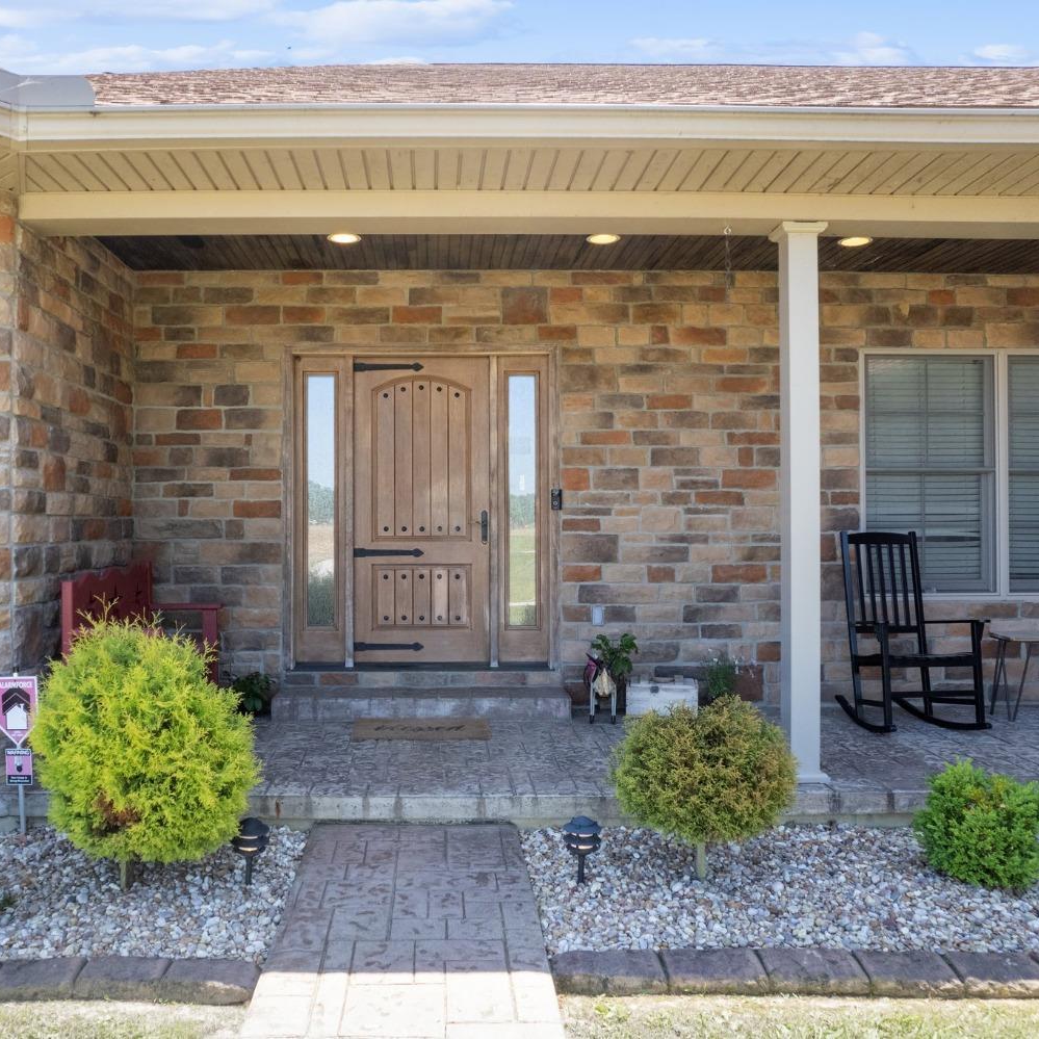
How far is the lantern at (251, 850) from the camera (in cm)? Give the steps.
Edges: (268, 825), (243, 882)
Actual span ~ 23.3 cm
Span in pixels = sqrt((268 - 243)**2 + (882 - 825)**2) = 62 px
Focal length ~ 950 px
Depth = focal length * actual span / span in pixels = 950 * 23.3 / 62 = 357.0 cm
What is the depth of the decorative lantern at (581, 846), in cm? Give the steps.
Edges: (565, 824), (584, 882)
Actual span ~ 23.0 cm
Span in pixels = sqrt((584 - 565)**2 + (882 - 824)**2) = 61 px
Depth = focal length * actual span / span in pixels = 950 * 23.0 / 61 = 358.2 cm
